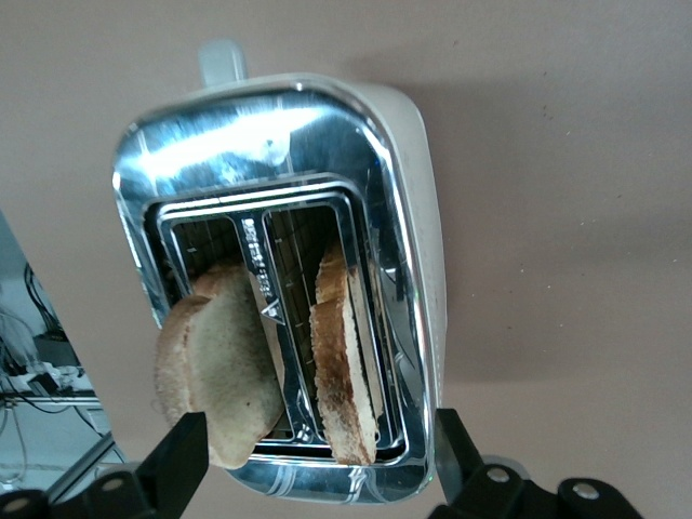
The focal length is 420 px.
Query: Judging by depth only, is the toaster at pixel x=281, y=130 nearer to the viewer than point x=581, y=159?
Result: yes
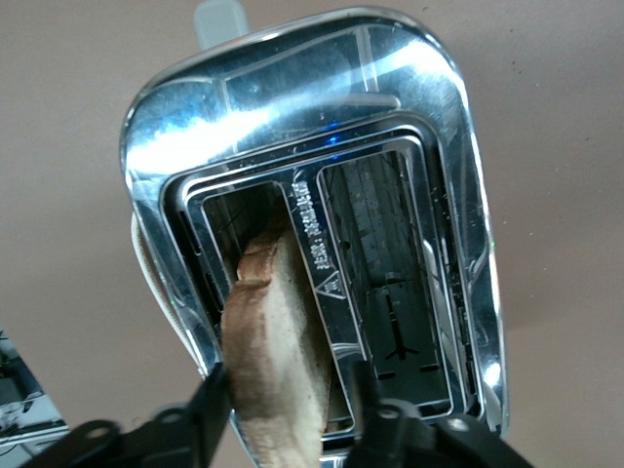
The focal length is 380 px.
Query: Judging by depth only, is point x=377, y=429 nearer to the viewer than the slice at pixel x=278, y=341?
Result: yes
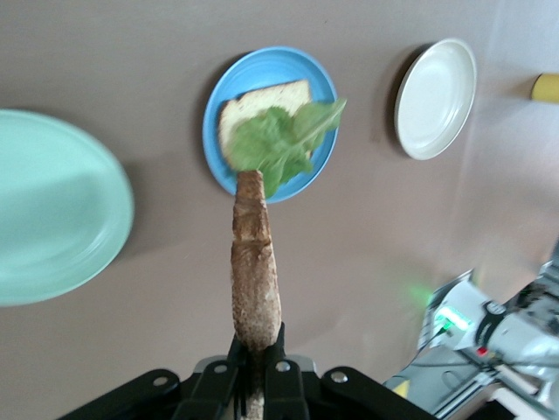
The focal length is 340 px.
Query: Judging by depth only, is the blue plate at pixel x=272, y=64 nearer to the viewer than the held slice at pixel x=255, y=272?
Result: no
